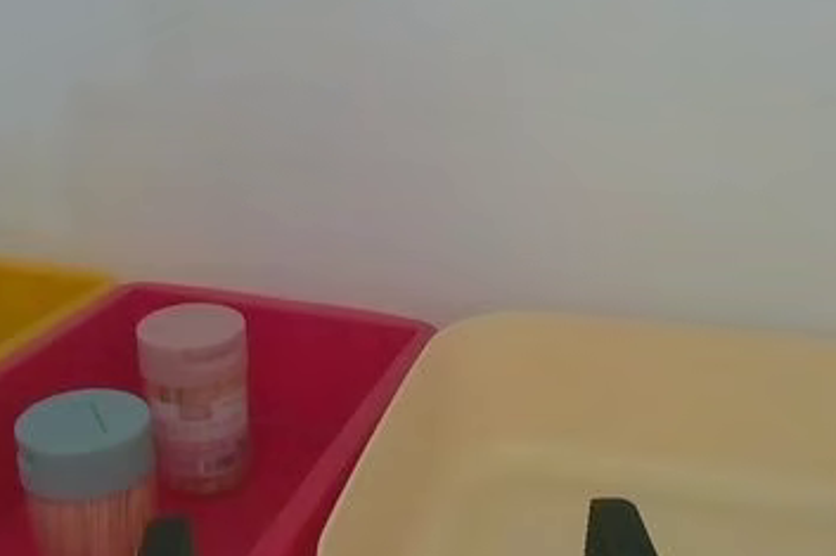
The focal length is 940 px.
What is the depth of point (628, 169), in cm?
44.0
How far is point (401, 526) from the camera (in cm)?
38.3
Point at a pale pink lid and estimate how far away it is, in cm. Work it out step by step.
Pixel: (195, 339)
Endpoints: (138, 344), (245, 344)
Apparent span = 245 - 138 = 107 px
Actual span ≈ 4.6 cm
Distance = focal length · actual span / apparent span = 940 · 4.6 / 107 = 40.4 cm
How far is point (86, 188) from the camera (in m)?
0.56
